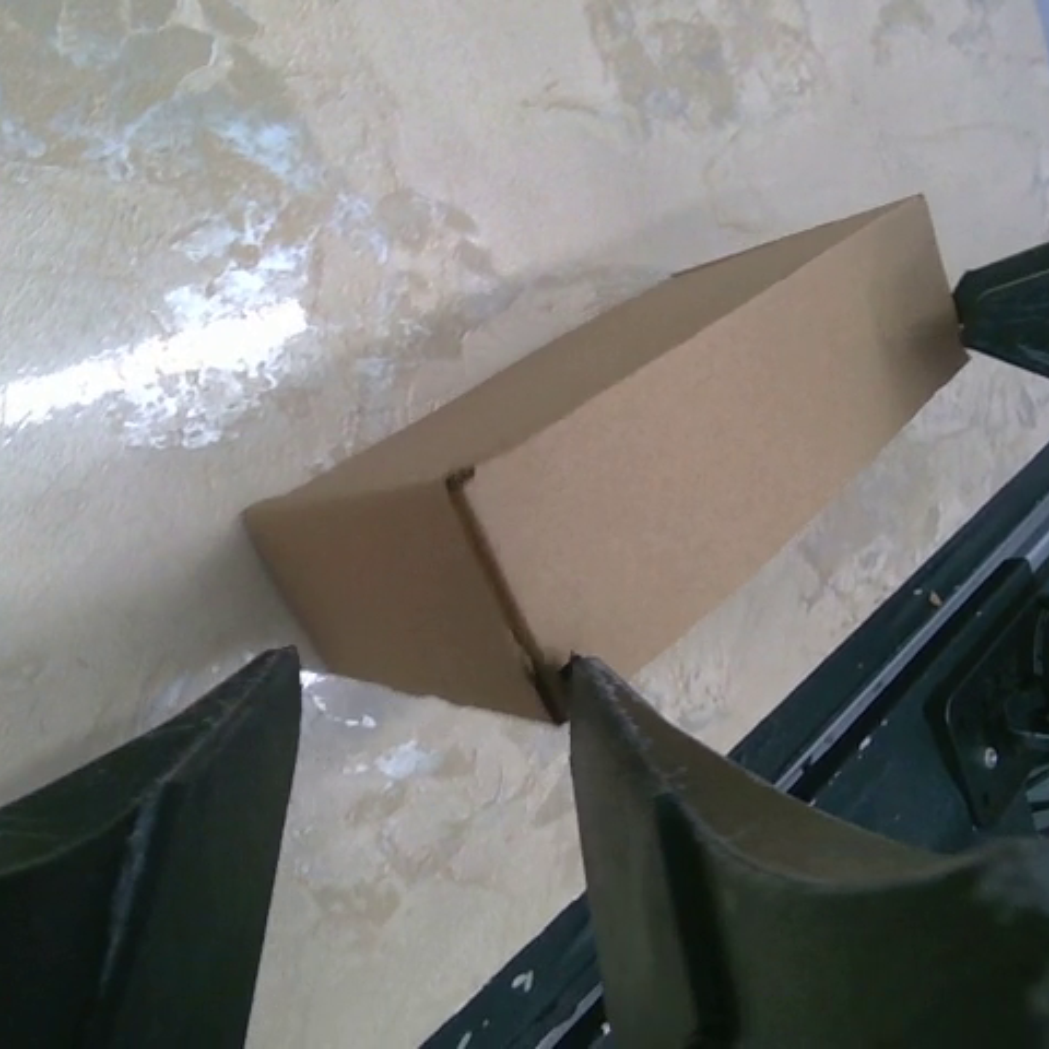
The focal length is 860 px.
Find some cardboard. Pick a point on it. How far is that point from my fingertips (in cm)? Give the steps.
Where the fingertips would meet: pixel (432, 672), depth ≈ 14.8 cm
Cardboard: pixel (604, 490), depth ≈ 15.7 cm
Forward = object depth - fingertip depth = 15.7 - 14.8 = 0.9 cm
Right of the fingertips ≈ 3.1 cm
Down from the fingertips ≈ -3.2 cm
Straight-line distance = √(forward² + right² + down²) = √(0.9² + 3.1² + (-3.2)²) = 4.5 cm
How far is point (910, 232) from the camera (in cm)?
22.3
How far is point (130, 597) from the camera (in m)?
0.20
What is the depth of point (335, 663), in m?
0.22
